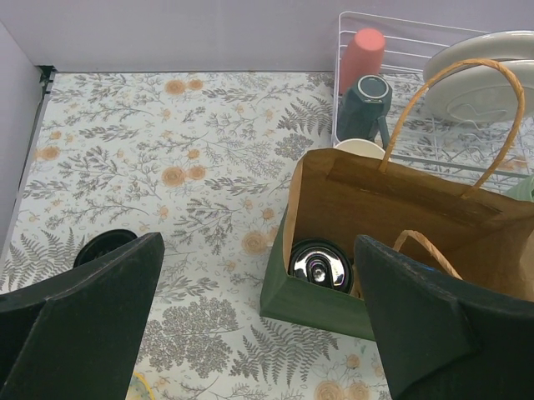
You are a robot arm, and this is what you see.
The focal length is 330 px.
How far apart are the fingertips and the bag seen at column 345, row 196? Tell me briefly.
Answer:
20.2 centimeters, roughly.
